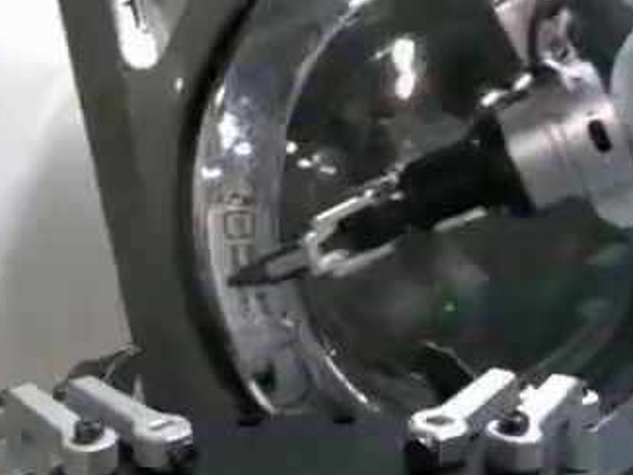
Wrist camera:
**Where along the depth axis is the point at 269,314, counting from the camera?
(A) 298 mm (B) 538 mm**
(B) 538 mm

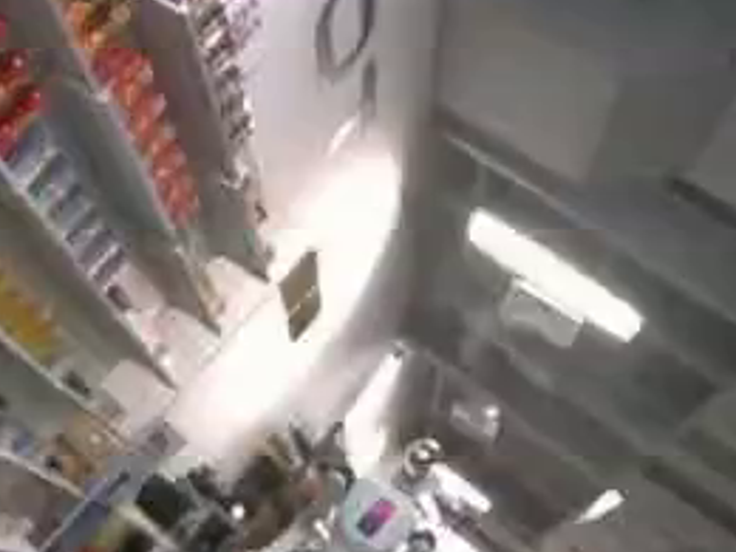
**Where along the depth axis is the point at 343,32, counting from the camera?
(A) 16471 mm (B) 7488 mm (C) 3404 mm (D) 36230 mm**
(C) 3404 mm

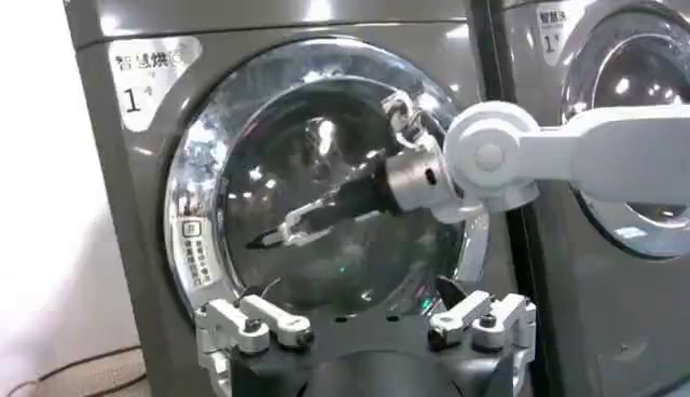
**Where along the depth axis is the point at 212,174, counting from the camera?
(A) 327 mm (B) 1250 mm (C) 799 mm (D) 511 mm**
(D) 511 mm

